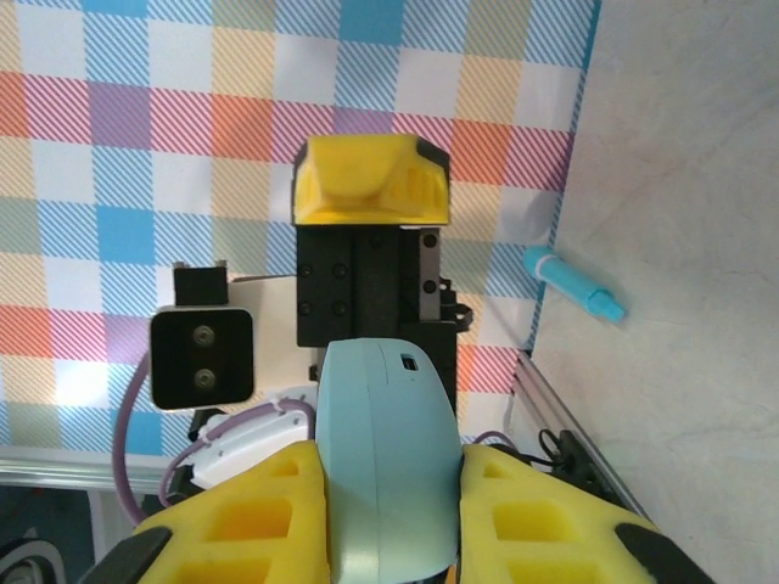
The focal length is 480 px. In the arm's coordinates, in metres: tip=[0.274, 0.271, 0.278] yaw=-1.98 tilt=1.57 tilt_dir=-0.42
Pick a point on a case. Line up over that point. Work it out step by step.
Case: at (387, 462)
Going straight down, the gripper lands: right of the image
Gap right in the image ≈ 0.011 m, ignoring height (the point only appears left of the landing spot because of the viewpoint)
Gap up in the image ≈ -0.008 m
Image right, in the arm's axes = (cos(yaw), sin(yaw)) = (cos(-1.98), sin(-1.98)) = (-0.398, -0.917)
Image up, in the arm's axes = (-sin(yaw), cos(yaw)) = (0.917, -0.398)
Move = gap right · image right + gap up · image up = 0.011 · (-0.398, -0.917) + (-0.008) · (0.917, -0.398) = (-0.012, -0.007) m
Goal = tip + move = (0.274, 0.271) + (-0.012, -0.007) = (0.262, 0.264) m
Distance to move = √((-0.012)² + (-0.007)²) = 0.014 m
Lined up before the move (within 0.02 m)? 0.014 < 0.02, so yes
